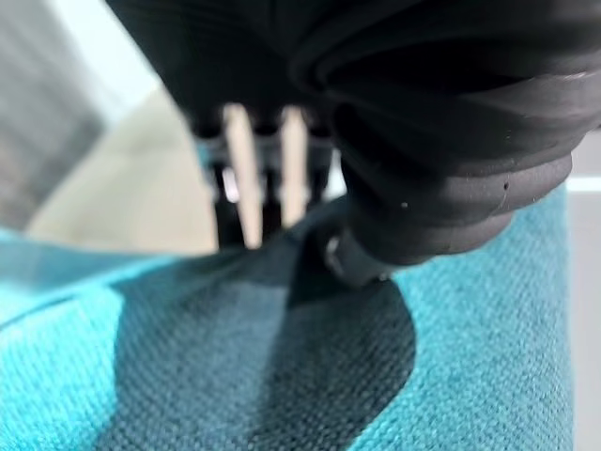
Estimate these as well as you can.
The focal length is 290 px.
range the spot at [184, 113] to the spot at [316, 395] (cm): 9.3
the spot at [474, 326]–the spot at [425, 400] distance (cm): 2.4
closer to viewer the spot at [286, 149] vs the spot at [483, 362]: spot at [483, 362]
the spot at [316, 395] distance to camera (cm): 7.2
